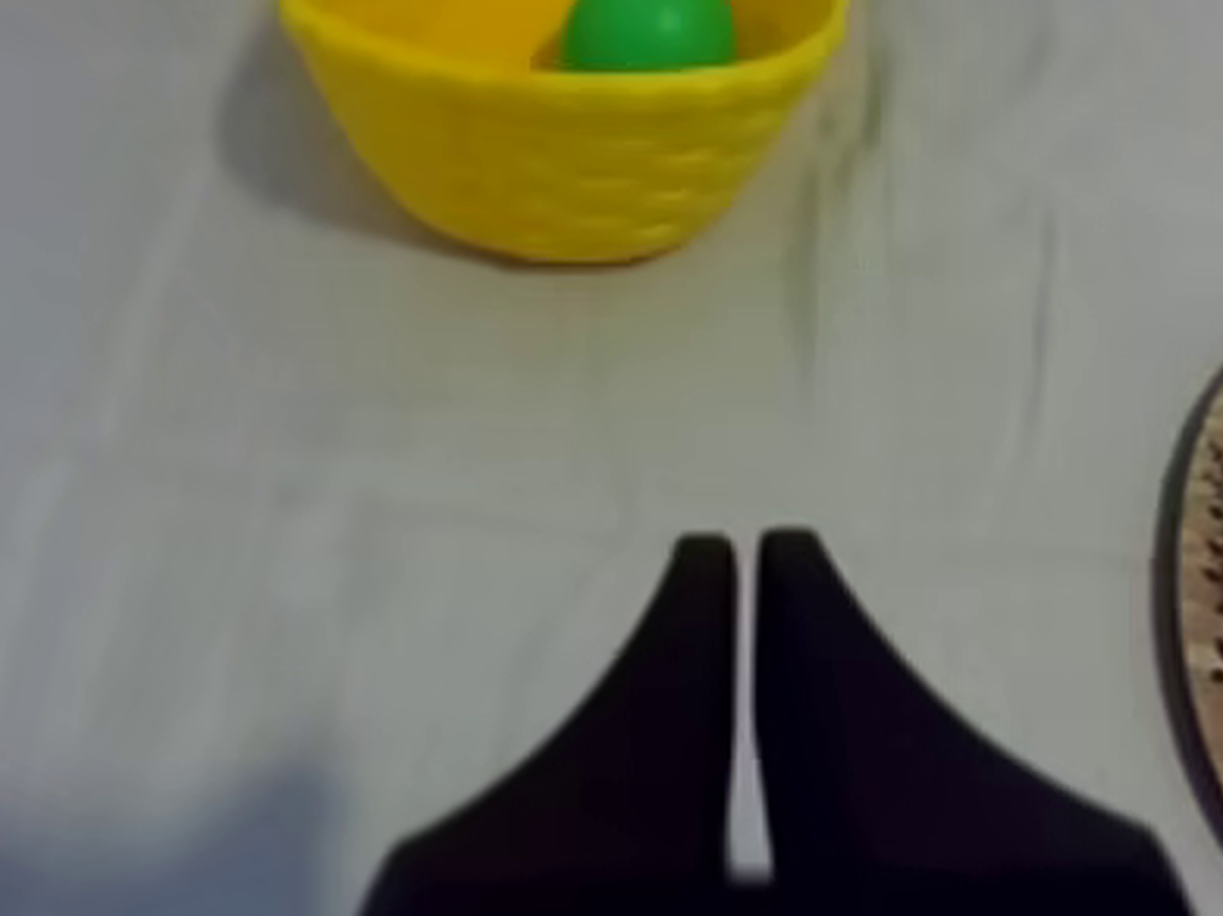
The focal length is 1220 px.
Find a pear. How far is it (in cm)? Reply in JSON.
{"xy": [647, 17], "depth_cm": 44.9}
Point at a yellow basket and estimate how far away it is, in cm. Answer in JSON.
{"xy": [569, 164], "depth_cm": 39.1}
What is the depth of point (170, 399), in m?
0.41
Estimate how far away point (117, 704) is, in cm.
35.3
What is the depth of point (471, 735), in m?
0.37
